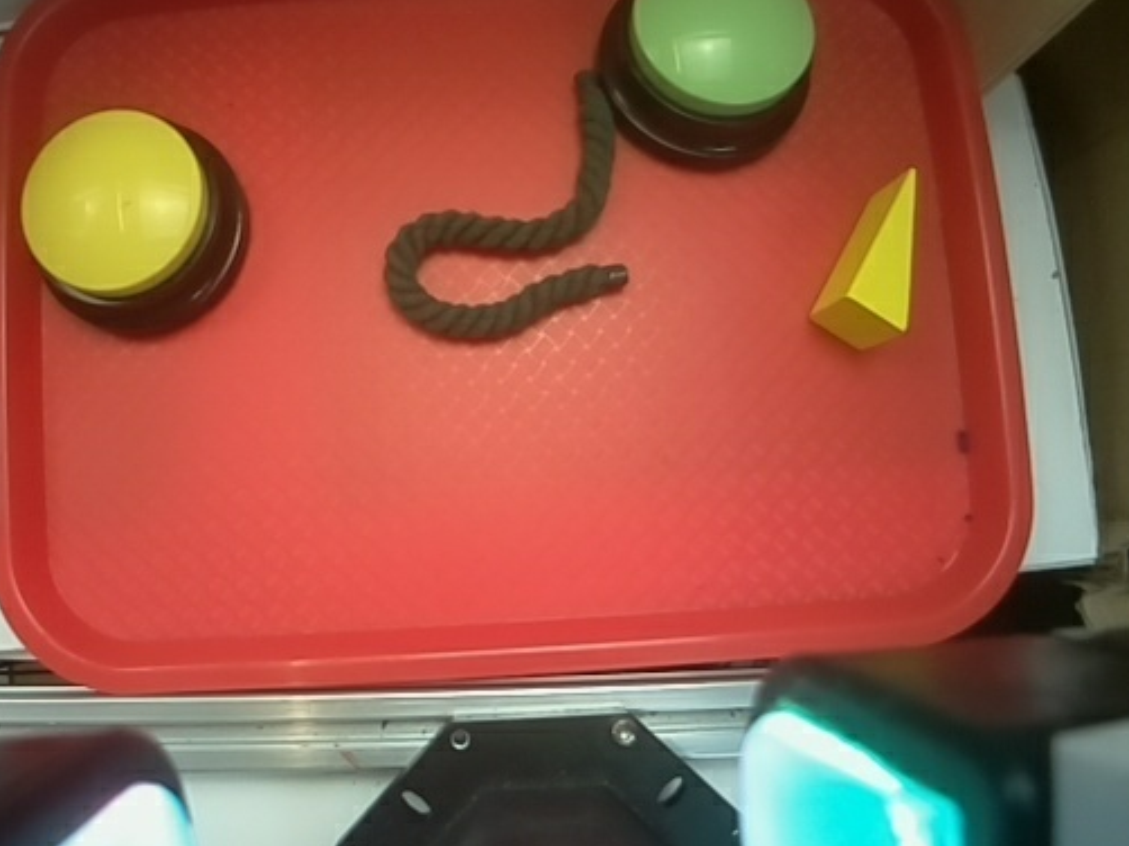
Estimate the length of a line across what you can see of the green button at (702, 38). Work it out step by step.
True size ≈ 6.8 cm
Edge pixels: (630, 38), (813, 38)
Size in pixels = 813 − 630 = 183 px
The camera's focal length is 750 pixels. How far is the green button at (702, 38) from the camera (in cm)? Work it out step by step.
Distance from the camera = focal length × true size / size in pixels = 750 × 6.8 / 183 = 27.9 cm
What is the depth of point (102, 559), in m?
0.291
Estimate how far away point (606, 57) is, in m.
0.295
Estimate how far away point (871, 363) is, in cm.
29.8
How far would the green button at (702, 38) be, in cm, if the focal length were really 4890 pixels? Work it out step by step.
Distance from the camera = focal length × true size / size in pixels = 4890 × 6.8 / 183 = 181.7 cm
